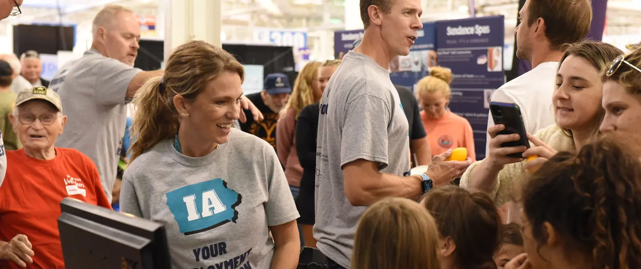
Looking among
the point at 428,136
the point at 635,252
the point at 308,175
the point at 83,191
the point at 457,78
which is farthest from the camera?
the point at 457,78

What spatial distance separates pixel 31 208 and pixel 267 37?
13421 mm

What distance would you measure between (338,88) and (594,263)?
1.16 meters

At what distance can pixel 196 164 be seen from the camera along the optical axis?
6.14 ft

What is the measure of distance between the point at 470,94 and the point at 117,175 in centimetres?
405

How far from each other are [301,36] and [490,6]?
502 centimetres

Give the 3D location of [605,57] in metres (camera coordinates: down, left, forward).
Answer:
(-0.23, -0.85, 1.79)

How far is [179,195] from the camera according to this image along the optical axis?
1.81 m

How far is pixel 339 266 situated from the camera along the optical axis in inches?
83.9

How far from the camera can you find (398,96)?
219cm

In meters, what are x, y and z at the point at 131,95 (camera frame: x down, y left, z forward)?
(-0.22, 1.05, 3.31)

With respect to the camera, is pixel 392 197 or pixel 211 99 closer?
pixel 392 197

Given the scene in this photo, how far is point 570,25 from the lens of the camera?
91.2 inches

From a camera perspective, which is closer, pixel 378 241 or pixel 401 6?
pixel 378 241

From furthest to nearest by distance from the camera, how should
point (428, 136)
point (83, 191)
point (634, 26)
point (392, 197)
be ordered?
1. point (634, 26)
2. point (428, 136)
3. point (83, 191)
4. point (392, 197)

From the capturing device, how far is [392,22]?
223 cm

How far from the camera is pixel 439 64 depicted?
685cm

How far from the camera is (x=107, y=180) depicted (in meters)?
3.50

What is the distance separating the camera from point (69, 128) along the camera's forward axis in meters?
3.46

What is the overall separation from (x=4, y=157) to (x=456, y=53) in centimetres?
534

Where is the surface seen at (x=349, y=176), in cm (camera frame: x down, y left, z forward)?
(14, -10, 201)

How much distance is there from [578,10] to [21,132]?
2480 millimetres

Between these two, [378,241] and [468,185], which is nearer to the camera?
[378,241]
